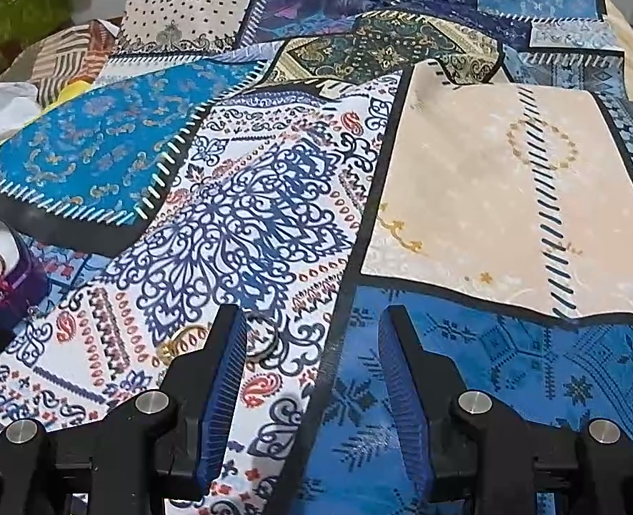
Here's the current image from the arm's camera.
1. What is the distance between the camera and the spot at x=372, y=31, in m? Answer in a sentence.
Along the camera's viewing axis, the spot at x=372, y=31 is 0.43m out.
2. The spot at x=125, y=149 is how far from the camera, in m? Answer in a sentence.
Seen from the camera, the spot at x=125, y=149 lies at a depth of 0.33m.
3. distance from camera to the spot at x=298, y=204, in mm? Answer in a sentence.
The camera is separated from the spot at x=298, y=204 by 227mm.
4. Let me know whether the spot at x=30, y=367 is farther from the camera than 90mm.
Yes.
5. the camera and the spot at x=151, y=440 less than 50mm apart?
No.
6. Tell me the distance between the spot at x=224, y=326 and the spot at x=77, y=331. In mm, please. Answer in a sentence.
The spot at x=77, y=331 lies at a distance from the spot at x=224, y=326 of about 131mm.
